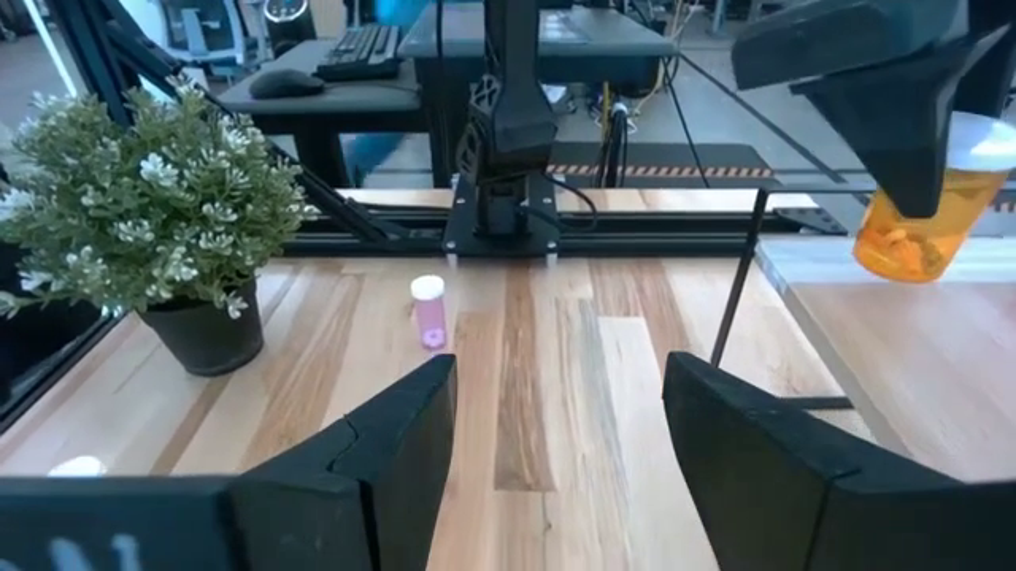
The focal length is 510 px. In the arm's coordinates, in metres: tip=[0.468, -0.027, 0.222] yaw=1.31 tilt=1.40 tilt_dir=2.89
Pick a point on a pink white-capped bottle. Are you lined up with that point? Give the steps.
Pink white-capped bottle: at (429, 284)
Where the gripper would land if lowered straight down: below the picture
Offset right in the picture ≈ -0.085 m
Offset up in the picture ≈ 0.282 m
Picture right, in the arm's axes = (cos(yaw), sin(yaw)) = (cos(1.31), sin(1.31)) = (0.258, 0.966)
Picture up, in the arm's axes = (-sin(yaw), cos(yaw)) = (-0.966, 0.258)
Move = offset right * picture right + offset up * picture up = -0.085 * (0.258, 0.966) + 0.282 * (-0.966, 0.258) = (-0.294, -0.009) m
Target = tip + move = (0.468, -0.027) + (-0.294, -0.009) = (0.174, -0.036) m
Distance to move = sqrt((-0.294)^2 + (-0.009)^2) = 0.294 m
Lined up (within 0.02 m)? 0.294 >= 0.02, so no
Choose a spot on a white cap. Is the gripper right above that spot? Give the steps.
White cap: at (981, 135)
Where the gripper would land if lowered straight down: below the picture
Offset right in the picture ≈ 0.183 m
Offset up in the picture ≈ 0.130 m
Picture right, in the arm's axes = (cos(yaw), sin(yaw)) = (cos(1.31), sin(1.31)) = (0.258, 0.966)
Picture up, in the arm's axes = (-sin(yaw), cos(yaw)) = (-0.966, 0.258)
Move = offset right * picture right + offset up * picture up = 0.183 * (0.258, 0.966) + 0.130 * (-0.966, 0.258) = (-0.078, 0.210) m
Target = tip + move = (0.468, -0.027) + (-0.078, 0.210) = (0.390, 0.183) m
Distance to move = sqrt((-0.078)^2 + 0.210^2) = 0.224 m
Lined up (within 0.02 m)? 0.224 >= 0.02, so no
